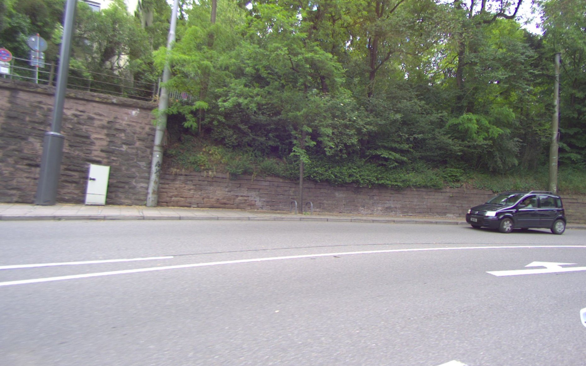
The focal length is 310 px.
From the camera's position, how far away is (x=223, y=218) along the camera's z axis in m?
9.81

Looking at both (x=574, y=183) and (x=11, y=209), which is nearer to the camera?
(x=11, y=209)

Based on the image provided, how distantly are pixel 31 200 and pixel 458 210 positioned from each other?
63.2 feet

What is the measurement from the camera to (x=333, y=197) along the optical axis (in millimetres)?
15773

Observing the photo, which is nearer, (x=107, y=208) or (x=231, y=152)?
(x=107, y=208)

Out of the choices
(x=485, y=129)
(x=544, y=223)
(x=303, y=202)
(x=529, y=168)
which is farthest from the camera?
(x=529, y=168)

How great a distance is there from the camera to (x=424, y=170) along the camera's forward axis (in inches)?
691

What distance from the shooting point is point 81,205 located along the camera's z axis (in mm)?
10136

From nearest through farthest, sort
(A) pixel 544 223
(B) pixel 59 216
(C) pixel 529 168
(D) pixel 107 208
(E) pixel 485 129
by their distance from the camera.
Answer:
1. (B) pixel 59 216
2. (D) pixel 107 208
3. (A) pixel 544 223
4. (E) pixel 485 129
5. (C) pixel 529 168

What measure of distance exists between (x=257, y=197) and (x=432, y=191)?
32.0 feet

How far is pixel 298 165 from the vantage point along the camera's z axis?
509 inches

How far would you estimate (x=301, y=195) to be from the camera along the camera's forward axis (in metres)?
15.2

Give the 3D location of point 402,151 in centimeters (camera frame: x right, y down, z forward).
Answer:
(613, -168, 1740)

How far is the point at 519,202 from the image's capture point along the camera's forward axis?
11.5 meters

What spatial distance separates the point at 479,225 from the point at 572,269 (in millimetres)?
6802

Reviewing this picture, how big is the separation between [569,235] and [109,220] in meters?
14.3

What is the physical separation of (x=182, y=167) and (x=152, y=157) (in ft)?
4.28

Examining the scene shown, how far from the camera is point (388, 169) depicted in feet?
55.1

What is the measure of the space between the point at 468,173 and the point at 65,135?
64.2ft

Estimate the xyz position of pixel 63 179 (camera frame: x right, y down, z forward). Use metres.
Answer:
(-8.14, -0.10, 11.06)

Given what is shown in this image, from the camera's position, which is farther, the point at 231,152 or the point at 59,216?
the point at 231,152

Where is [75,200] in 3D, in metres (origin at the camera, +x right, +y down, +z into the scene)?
(-7.84, 0.62, 11.21)

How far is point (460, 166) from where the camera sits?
727 inches
